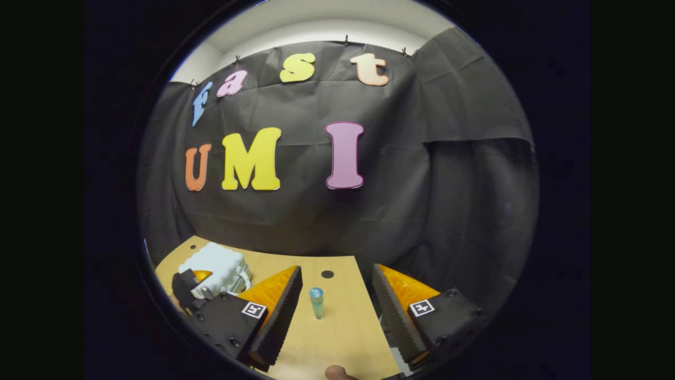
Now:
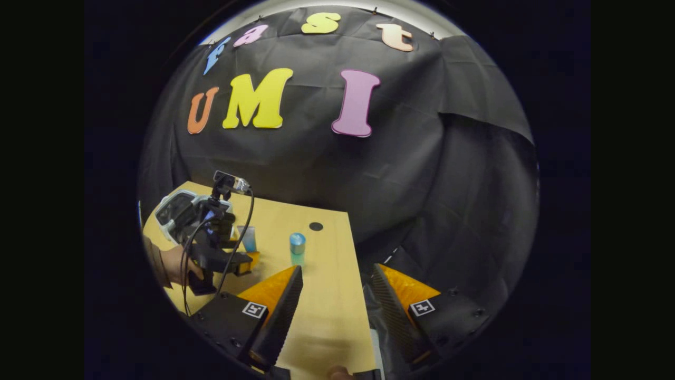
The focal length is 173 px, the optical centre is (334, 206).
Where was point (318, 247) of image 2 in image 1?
[332, 292]
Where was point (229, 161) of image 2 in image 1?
[234, 220]
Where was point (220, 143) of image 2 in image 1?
[222, 203]
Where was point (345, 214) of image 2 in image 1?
[351, 257]
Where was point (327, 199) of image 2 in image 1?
[333, 247]
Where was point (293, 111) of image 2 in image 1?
[288, 172]
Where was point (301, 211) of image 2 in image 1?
[311, 262]
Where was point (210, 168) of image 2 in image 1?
[215, 225]
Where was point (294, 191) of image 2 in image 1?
[301, 244]
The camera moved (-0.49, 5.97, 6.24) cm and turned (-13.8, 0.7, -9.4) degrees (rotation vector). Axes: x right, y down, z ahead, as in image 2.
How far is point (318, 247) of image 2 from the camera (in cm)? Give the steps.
Same point in image 1: (332, 292)
Lens distortion: too large to triangulate
Estimated depth ≈ 59.1 cm
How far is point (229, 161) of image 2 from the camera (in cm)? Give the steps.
Same point in image 1: (234, 220)
Lens distortion: too large to triangulate
Estimated depth ≈ 71.7 cm
